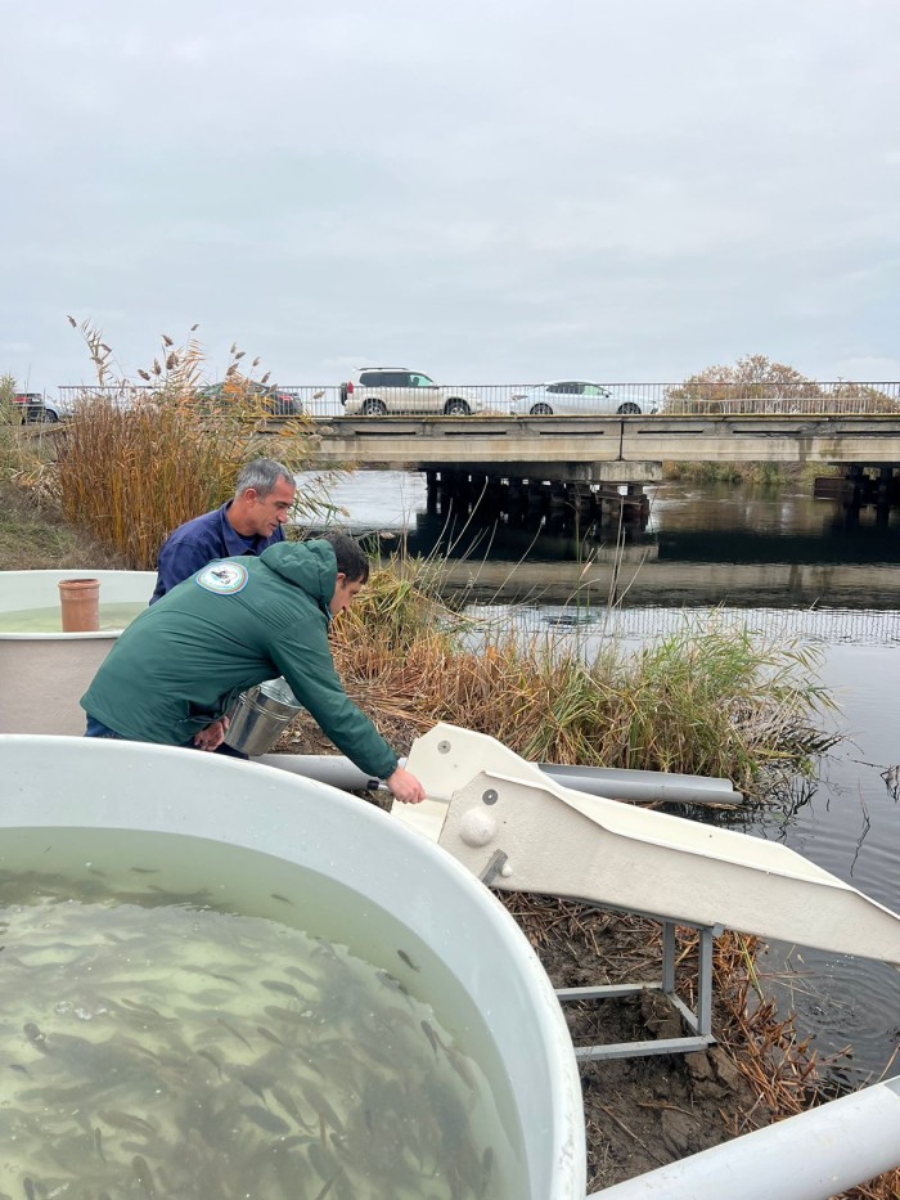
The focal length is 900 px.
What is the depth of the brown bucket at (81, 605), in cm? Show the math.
Edges: (78, 578), (78, 632)
True size ≈ 27.0 cm
Apparent size = 632 − 578 = 54 px
Depth = focal length × true size ÷ apparent size = 900 × 27.0 ÷ 54 = 450.0 cm
